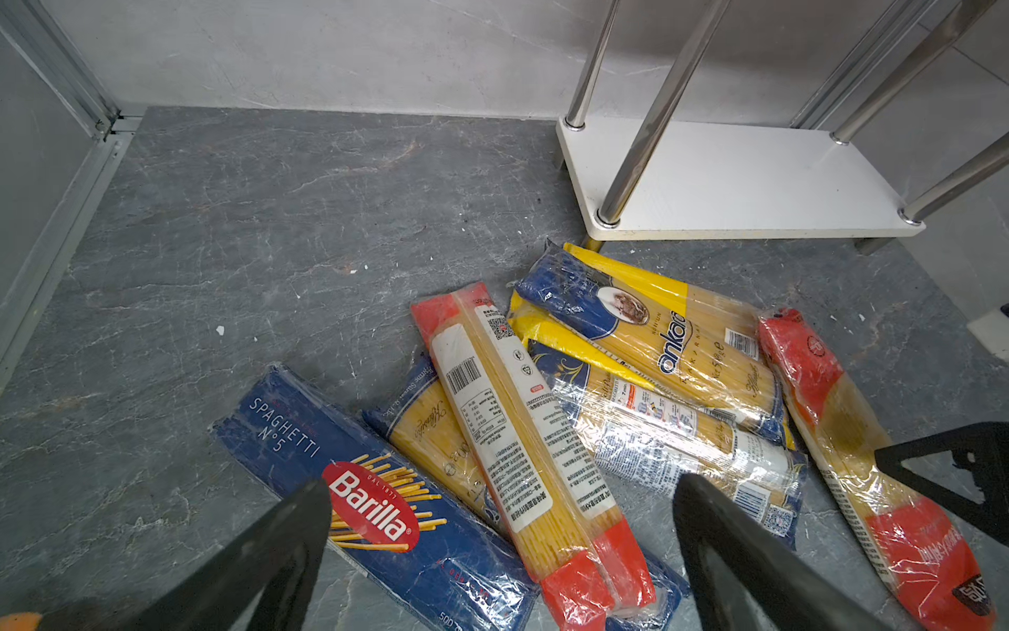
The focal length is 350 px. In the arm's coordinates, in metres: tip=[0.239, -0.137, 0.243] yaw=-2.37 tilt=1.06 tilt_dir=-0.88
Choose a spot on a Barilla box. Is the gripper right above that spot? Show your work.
Barilla box: pixel (422, 546)
Where the gripper would land: (463, 534)
Offset right in the image ≈ -0.027 m
Offset up in the image ≈ -0.007 m
Image right, in the arm's axes = (cos(yaw), sin(yaw)) = (cos(-2.37), sin(-2.37)) = (-0.717, -0.697)
Image up, in the arm's axes = (-sin(yaw), cos(yaw)) = (0.697, -0.717)
Move = offset right × image right + offset up × image up = -0.027 × (-0.717, -0.697) + (-0.007) × (0.697, -0.717) = (0.014, 0.024) m
Goal = tip + move = (0.239, -0.137) + (0.014, 0.024) = (0.253, -0.113) m
Distance to move = √(0.014² + 0.024²) = 0.028 m
Lined up (within 0.02 m)? 0.028 ≥ 0.02, so no
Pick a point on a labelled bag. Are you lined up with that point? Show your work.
Labelled bag: pixel (649, 439)
Where the gripper would land: (463, 534)
Offset right in the image ≈ 0.162 m
Offset up in the image ≈ 0.067 m
Image right, in the arm's axes = (cos(yaw), sin(yaw)) = (cos(-2.37), sin(-2.37)) = (-0.717, -0.697)
Image up, in the arm's axes = (-sin(yaw), cos(yaw)) = (0.697, -0.717)
Move = offset right × image right + offset up × image up = 0.162 × (-0.717, -0.697) + 0.067 × (0.697, -0.717) = (-0.069, -0.161) m
Goal = tip + move = (0.239, -0.137) + (-0.069, -0.161) = (0.170, -0.298) m
Distance to move = √((-0.069)² + (-0.161)²) = 0.175 m
Lined up (within 0.02 m)? 0.175 ≥ 0.02, so no
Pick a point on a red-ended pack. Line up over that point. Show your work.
Red-ended pack: pixel (916, 548)
Where the gripper would land: (463, 534)
Offset right in the image ≈ 0.395 m
Offset up in the image ≈ -0.012 m
Image right, in the arm's axes = (cos(yaw), sin(yaw)) = (cos(-2.37), sin(-2.37)) = (-0.717, -0.697)
Image up, in the arm's axes = (-sin(yaw), cos(yaw)) = (0.697, -0.717)
Move = offset right × image right + offset up × image up = 0.395 × (-0.717, -0.697) + (-0.012) × (0.697, -0.717) = (-0.292, -0.267) m
Goal = tip + move = (0.239, -0.137) + (-0.292, -0.267) = (-0.053, -0.404) m
Distance to move = √((-0.292)² + (-0.267)²) = 0.396 m
Lined up to begin with (within 0.02 m)? 0.396 ≥ 0.02, so no
